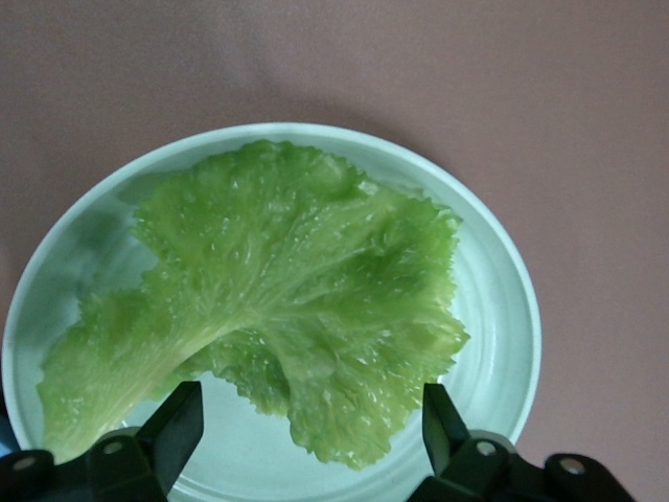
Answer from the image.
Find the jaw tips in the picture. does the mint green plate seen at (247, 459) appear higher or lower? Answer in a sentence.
In the picture, the mint green plate seen at (247, 459) appears lower than the jaw tips.
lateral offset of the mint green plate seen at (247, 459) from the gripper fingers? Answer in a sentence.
Lining my fingers up with the mint green plate seen at (247, 459) takes a sideways move of 3.1cm left.
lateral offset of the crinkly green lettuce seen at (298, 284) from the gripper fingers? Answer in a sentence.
Lining my fingers up with the crinkly green lettuce seen at (298, 284) takes a sideways move of 0.4cm left.
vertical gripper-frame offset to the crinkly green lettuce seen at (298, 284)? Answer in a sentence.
Aligning the fingers with the crinkly green lettuce seen at (298, 284), as seen in the wrist camera, takes a vertical move of 5.2cm up.
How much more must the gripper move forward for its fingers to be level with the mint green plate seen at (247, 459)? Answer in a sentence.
Projected onto the approach axis, the distance from the fingertips to the mint green plate seen at (247, 459) comes to 1.8cm.
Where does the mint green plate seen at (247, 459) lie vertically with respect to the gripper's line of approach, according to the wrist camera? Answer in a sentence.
In the gripper frame, the vertical correction needed to align with the mint green plate seen at (247, 459) is 3.3cm down.
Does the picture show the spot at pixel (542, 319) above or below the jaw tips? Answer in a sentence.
In the picture, the spot at pixel (542, 319) is above the jaw tips.
